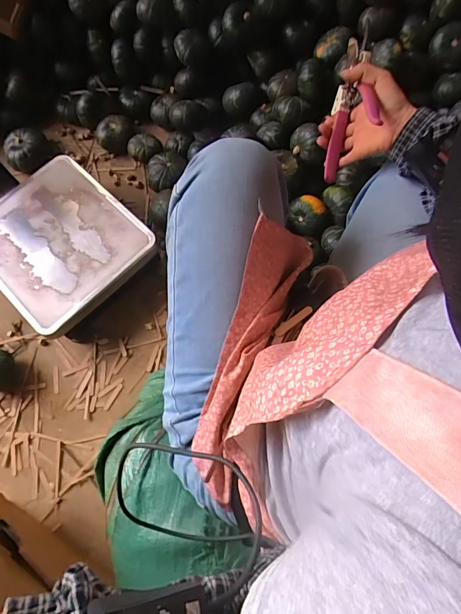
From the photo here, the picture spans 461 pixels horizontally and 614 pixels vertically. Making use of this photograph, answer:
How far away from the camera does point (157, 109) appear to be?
0.944m

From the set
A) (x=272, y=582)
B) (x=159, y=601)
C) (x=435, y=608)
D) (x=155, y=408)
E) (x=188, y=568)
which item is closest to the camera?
(x=435, y=608)

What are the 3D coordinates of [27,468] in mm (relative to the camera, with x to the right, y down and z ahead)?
(-381, 304, 747)

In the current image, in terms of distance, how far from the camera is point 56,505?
0.728m

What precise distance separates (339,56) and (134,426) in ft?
2.710

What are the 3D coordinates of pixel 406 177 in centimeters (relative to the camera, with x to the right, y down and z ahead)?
(21.7, -16.0, 49.2)

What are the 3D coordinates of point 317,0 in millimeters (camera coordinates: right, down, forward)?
(179, -631, 818)

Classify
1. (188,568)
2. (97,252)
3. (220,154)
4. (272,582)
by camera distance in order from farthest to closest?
1. (97,252)
2. (188,568)
3. (220,154)
4. (272,582)

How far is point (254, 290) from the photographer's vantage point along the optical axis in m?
0.454

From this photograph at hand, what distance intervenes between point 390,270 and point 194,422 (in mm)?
295

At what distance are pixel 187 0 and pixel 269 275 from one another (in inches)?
27.99

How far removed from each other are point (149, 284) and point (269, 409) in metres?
0.630

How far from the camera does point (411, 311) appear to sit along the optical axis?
23.6cm

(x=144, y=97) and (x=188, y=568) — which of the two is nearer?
(x=188, y=568)

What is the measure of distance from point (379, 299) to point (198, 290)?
0.777 ft

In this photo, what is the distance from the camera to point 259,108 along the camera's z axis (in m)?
0.916

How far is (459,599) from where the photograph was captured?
113mm

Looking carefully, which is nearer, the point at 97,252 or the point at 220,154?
the point at 220,154

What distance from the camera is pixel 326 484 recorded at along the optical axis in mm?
194

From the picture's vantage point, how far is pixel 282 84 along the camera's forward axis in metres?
0.871

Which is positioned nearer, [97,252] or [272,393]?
[272,393]

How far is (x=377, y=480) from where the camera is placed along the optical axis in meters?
0.167

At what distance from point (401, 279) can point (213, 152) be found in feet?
0.904
